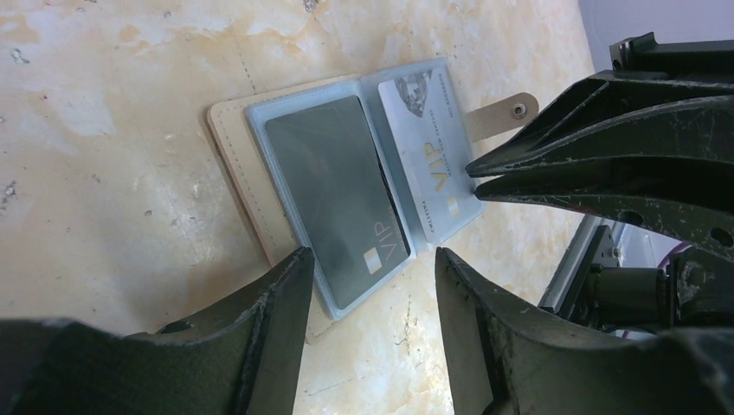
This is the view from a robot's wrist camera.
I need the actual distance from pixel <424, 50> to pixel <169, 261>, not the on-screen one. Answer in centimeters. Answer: Roughly 19.2 cm.
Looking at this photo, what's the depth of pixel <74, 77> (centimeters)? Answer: 11.2 cm, roughly.
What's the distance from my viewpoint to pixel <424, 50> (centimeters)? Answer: I'd say 23.7 cm.
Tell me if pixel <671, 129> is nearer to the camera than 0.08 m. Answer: Nope
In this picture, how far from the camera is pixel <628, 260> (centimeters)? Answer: Maybe 52.3 cm.
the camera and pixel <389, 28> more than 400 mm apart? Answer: Nope
